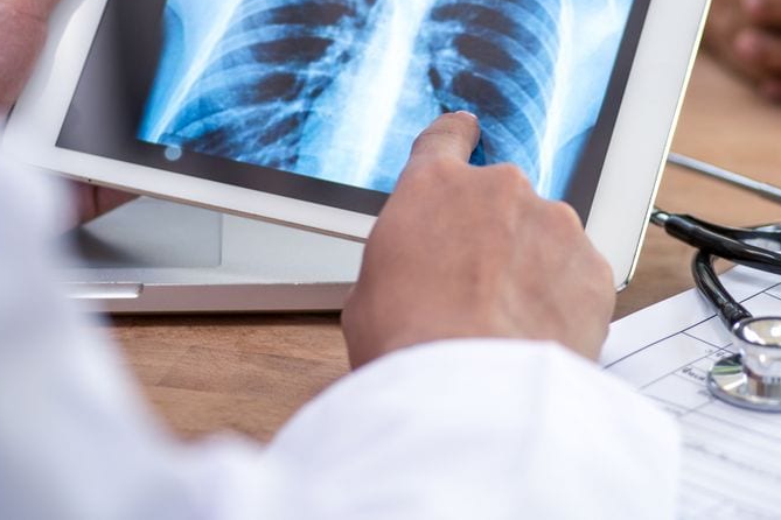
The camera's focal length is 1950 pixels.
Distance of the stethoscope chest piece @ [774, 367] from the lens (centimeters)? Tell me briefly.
About 65.1 cm from the camera.
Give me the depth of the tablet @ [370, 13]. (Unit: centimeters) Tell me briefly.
It's about 75.4 cm away.
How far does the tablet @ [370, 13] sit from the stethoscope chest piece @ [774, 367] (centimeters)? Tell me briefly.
Approximately 21.5 cm.
